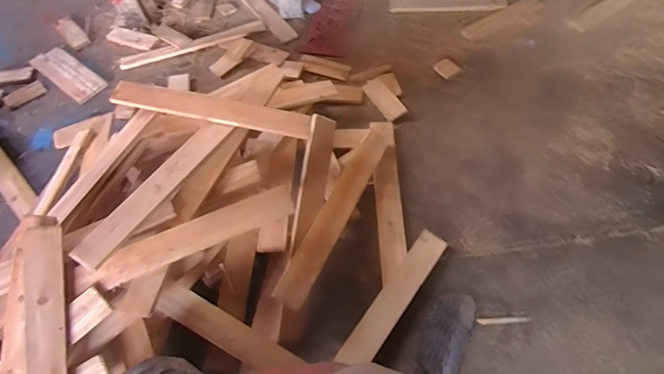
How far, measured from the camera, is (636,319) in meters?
0.906

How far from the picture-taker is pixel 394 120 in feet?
4.044

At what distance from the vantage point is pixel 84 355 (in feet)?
2.933

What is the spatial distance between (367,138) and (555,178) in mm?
496

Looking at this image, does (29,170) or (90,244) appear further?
(29,170)

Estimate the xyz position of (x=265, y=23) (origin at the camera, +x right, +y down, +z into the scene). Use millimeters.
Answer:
(-241, -588, 1554)

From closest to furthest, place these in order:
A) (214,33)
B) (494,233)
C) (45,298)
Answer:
(45,298)
(494,233)
(214,33)

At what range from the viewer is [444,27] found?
56.59 inches

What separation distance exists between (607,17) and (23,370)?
72.31 inches

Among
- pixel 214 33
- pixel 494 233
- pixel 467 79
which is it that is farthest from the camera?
pixel 214 33

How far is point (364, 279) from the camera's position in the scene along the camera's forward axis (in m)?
0.961

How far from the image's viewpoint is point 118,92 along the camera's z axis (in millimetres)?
1070

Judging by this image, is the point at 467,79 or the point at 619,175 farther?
the point at 467,79

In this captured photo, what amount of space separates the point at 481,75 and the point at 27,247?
4.130ft

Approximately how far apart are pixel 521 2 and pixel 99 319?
5.117 feet

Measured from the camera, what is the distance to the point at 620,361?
2.785 feet

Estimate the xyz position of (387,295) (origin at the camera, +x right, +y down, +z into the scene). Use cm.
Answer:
(12.2, 23.7, 93.5)

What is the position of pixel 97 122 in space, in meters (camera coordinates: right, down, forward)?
(-0.688, -0.189, 1.271)

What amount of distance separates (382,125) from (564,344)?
686 millimetres

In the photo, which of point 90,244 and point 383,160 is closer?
point 90,244

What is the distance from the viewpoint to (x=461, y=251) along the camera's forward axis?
993mm

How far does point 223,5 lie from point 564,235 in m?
1.415

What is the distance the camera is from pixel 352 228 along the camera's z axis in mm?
1036
